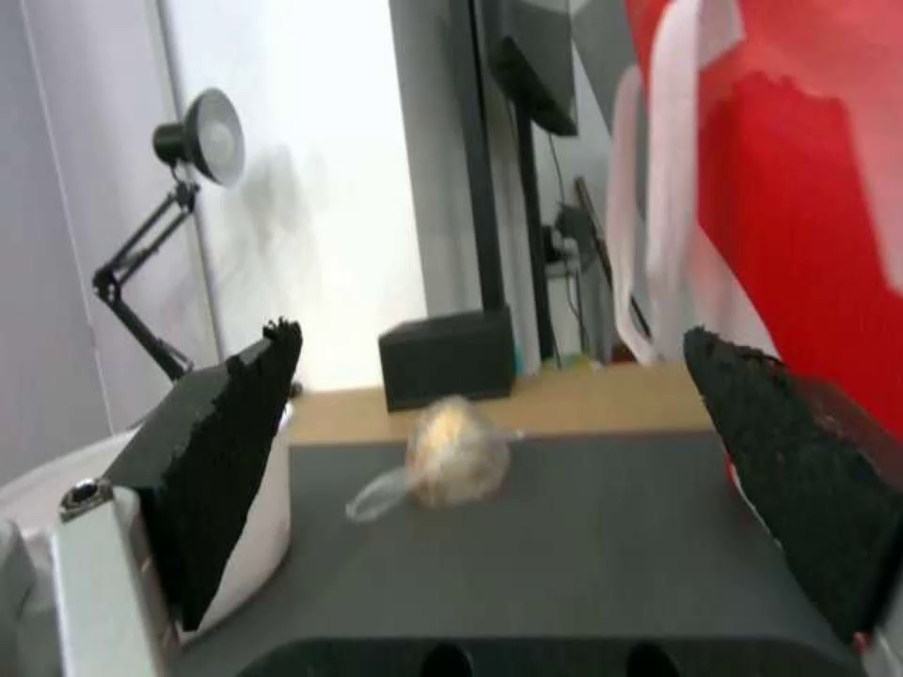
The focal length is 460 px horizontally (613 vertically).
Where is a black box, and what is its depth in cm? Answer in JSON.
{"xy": [434, 358], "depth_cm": 70.7}
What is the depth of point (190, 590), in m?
0.077
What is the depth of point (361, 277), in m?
0.906
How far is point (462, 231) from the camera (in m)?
1.027
